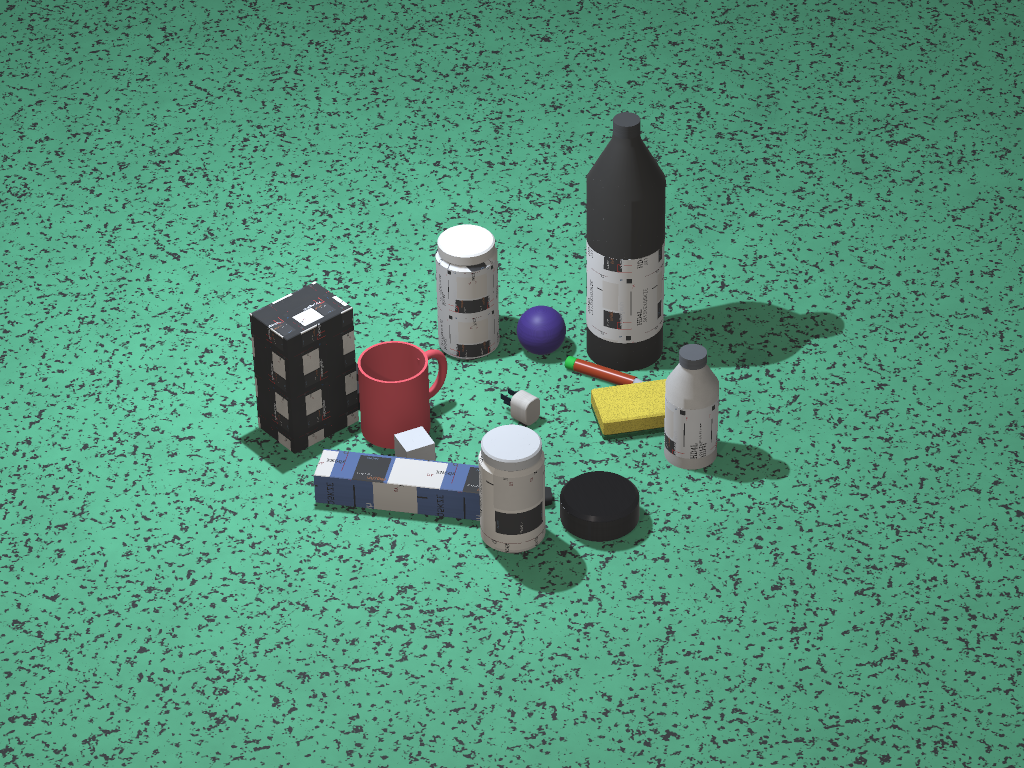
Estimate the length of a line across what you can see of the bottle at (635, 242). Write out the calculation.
Actual size ≈ 8.7 cm
Opposite edges: (586, 242), (664, 242)
Apparent size = 664 − 586 = 78 px
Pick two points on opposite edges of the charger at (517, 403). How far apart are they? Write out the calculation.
Actual size ≈ 4.9 cm
Opposite edges: (501, 395), (539, 414)
Apparent size = √((539 − 501)² + (414 − 395)²) = 42 px
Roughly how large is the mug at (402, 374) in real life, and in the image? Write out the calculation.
Actual size ≈ 10.2 cm
Opposite edges: (402, 342), (402, 431)
Apparent size = 431 − 342 = 89 px
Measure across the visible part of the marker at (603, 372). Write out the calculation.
Actual size ≈ 8.6 cm
Opposite edges: (565, 361), (634, 382)
Apparent size = √((634 − 565)² + (382 − 361)²) = 72 px
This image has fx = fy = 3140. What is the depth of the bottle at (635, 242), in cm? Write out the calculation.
Distance = focal length × actual size ÷ apparent size = 3140 × 8.7 ÷ 78 = 350.2 cm
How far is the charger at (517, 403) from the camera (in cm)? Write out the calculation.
Distance = focal length × actual size ÷ apparent size = 3140 × 4.9 ÷ 42 = 366.3 cm
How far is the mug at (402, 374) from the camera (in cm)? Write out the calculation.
Distance = focal length × actual size ÷ apparent size = 3140 × 10.2 ÷ 89 = 359.9 cm
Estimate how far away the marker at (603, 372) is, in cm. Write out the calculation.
Distance = focal length × actual size ÷ apparent size = 3140 × 8.6 ÷ 72 = 375.1 cm
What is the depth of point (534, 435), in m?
3.280
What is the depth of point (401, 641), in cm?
321.6
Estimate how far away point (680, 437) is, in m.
3.411
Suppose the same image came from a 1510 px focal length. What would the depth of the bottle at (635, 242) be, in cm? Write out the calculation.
Distance = focal length × actual size ÷ apparent size = 1510 × 8.7 ÷ 78 = 168.4 cm
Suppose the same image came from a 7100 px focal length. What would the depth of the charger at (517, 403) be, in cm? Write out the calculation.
Distance = focal length × actual size ÷ apparent size = 7100 × 4.9 ÷ 42 = 828.3 cm
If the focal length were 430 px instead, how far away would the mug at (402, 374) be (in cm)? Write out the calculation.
Distance = focal length × actual size ÷ apparent size = 430 × 10.2 ÷ 89 = 49.3 cm
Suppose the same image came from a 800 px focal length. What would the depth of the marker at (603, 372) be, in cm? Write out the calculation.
Distance = focal length × actual size ÷ apparent size = 800 × 8.6 ÷ 72 = 95.6 cm
